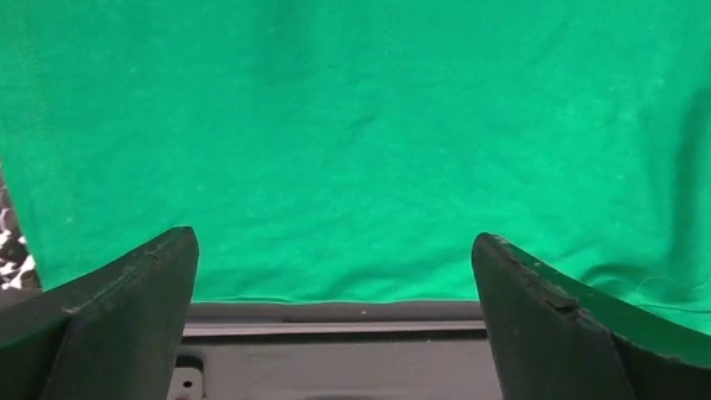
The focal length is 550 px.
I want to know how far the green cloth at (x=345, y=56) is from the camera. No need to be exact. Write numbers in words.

Two hundred ninety millimetres.

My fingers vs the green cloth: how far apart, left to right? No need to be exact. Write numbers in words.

Two millimetres to the right.

